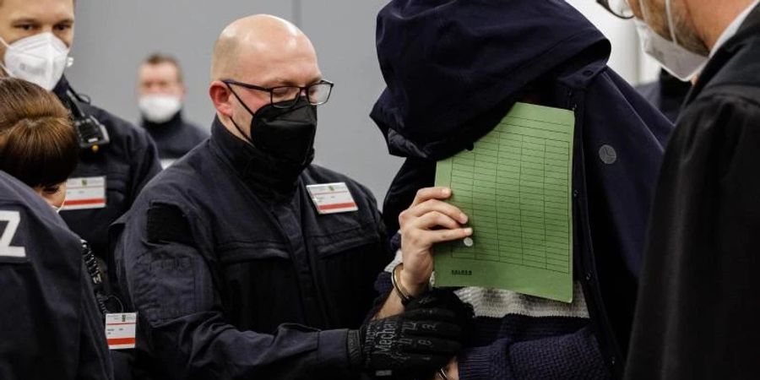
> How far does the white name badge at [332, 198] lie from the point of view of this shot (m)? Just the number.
2.83
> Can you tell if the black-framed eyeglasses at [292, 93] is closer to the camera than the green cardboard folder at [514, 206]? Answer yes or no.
no
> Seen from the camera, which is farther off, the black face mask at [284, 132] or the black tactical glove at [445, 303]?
black face mask
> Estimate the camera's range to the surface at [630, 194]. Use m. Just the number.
2.16
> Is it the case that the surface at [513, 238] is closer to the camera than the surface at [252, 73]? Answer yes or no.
yes
